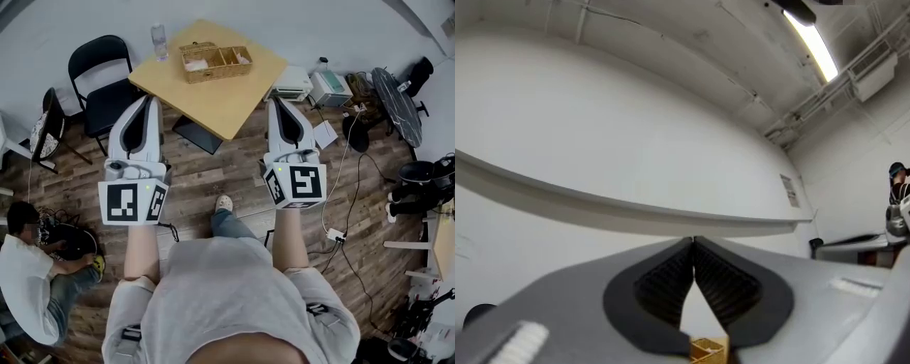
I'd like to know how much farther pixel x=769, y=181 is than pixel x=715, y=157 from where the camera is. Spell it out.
forty-three centimetres
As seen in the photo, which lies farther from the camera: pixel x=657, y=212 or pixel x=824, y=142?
pixel x=824, y=142
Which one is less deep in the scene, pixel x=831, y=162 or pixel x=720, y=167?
pixel x=720, y=167
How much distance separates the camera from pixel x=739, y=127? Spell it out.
two hundred ten centimetres
